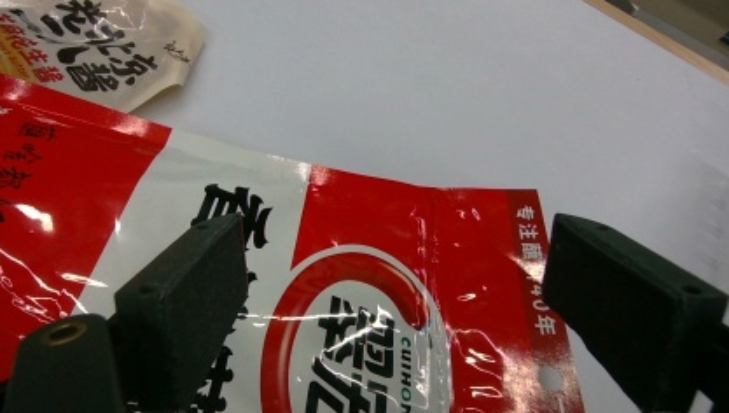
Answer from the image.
the red pouch at x=361, y=305 depth (from camera): 13.6 cm
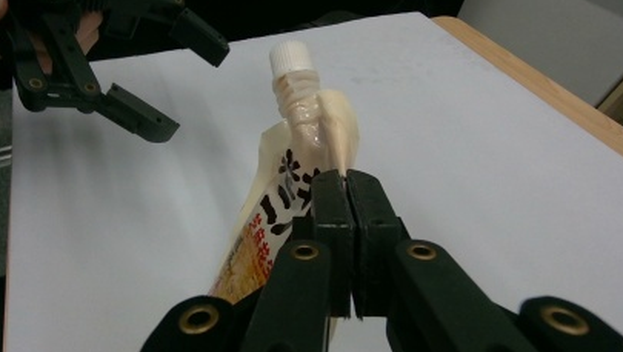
the white cap at x=291, y=57 depth (from camera): 14.5 cm
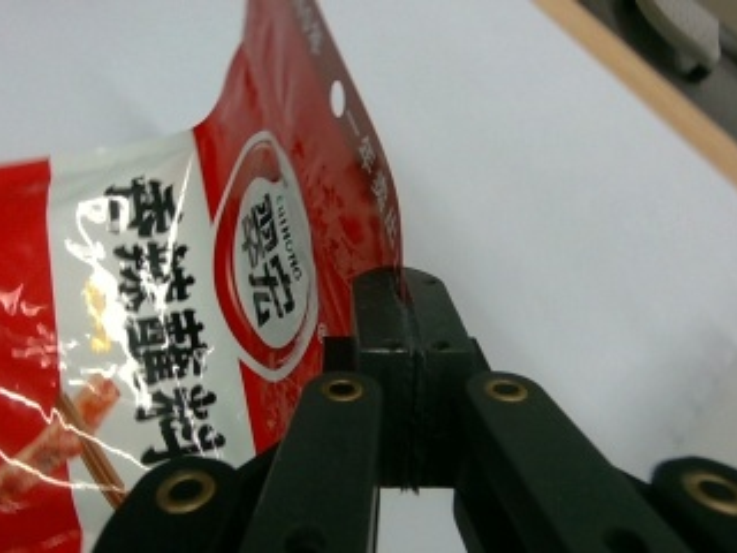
the packet at x=148, y=300 depth (from camera): 19.1 cm
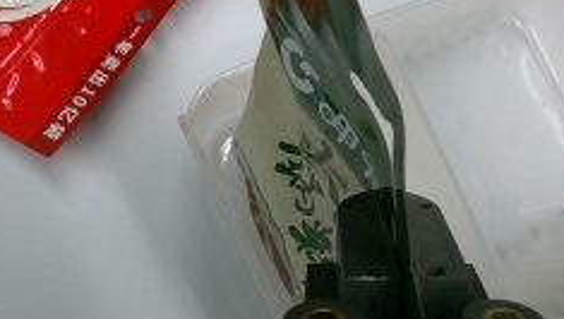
the point at x=37, y=80 depth (from camera): 24.2 cm
